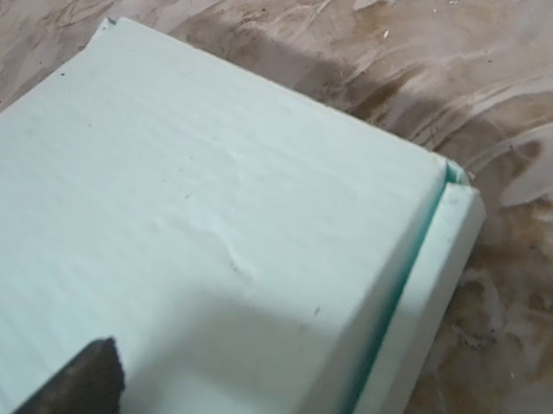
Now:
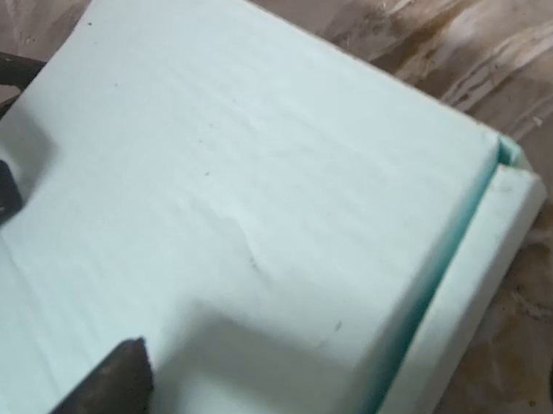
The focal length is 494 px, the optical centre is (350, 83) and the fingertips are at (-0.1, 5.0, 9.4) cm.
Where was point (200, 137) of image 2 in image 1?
[179, 167]
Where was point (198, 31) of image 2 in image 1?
[177, 82]
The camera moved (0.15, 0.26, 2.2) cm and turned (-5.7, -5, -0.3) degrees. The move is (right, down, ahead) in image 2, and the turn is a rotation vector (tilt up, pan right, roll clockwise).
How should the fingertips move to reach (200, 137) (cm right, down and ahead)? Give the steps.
In image 1: (179, 167)
Lens distortion: small
With the camera's turn undone = (179, 167) rotated by (5.7, 5, 0.3) degrees = (227, 115)
Parallax in x = 227 - 200 = 27 px
Pixels from centre = 227 - 350 = -123 px
Depth = (focal length × move right - pixels from centre × move ahead) / parallax = (494 × 0.15 - (-123) × 2.2) / 27 = (74.1 - (-270.6)) / 27 = 344.7 / 27 = 12.8 cm
Right of the camera = (x - centre x) × depth / focal length = (200 - 350) × 12.8 / 494 = -3.9 cm
Down from the camera = (y - centre y) × depth / focal length = (137 - 83) × 12.8 / 494 = 1.4 cm
Offset = (right, down, depth) - fingertips = (-3.9, 1.4, 12.8) - (-0.1, 5.0, 9.4) = (-3.8, -3.6, 3.4) cm
If I closed now, would that point be between the fingertips? no
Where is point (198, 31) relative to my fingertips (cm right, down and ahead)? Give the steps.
In image 1: (177, 82)
Lens distortion: small
With the camera's turn undone = (177, 82) rotated by (5.7, 5, 0.3) degrees = (223, 33)
Parallax in x = 223 - 198 = 25 px
Pixels from centre = 223 - 350 = -127 px
Depth = (focal length × move right - pixels from centre × move ahead) / parallax = (494 × 0.15 - (-127) × 2.2) / 25 = (74.1 - (-279.4)) / 25 = 353.5 / 25 = 14.1 cm
Right of the camera = (x - centre x) × depth / focal length = (198 - 350) × 14.1 / 494 = -4.3 cm
Down from the camera = (y - centre y) × depth / focal length = (31 - 83) × 14.1 / 494 = -1.5 cm
Offset = (right, down, depth) - fingertips = (-4.3, -1.5, 14.1) - (-0.1, 5.0, 9.4) = (-4.2, -6.5, 4.7) cm
If I closed now, would that point be between the fingertips? no
